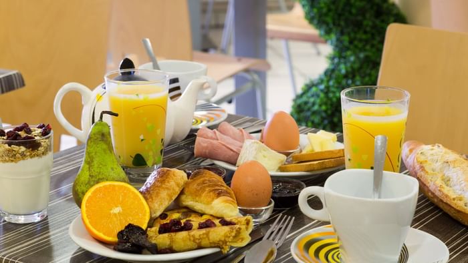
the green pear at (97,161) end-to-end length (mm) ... 112
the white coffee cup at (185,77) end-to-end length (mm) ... 111
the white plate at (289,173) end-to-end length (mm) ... 162
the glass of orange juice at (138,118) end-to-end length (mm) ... 134
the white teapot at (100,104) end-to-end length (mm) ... 209
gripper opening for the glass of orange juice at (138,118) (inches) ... 2.6
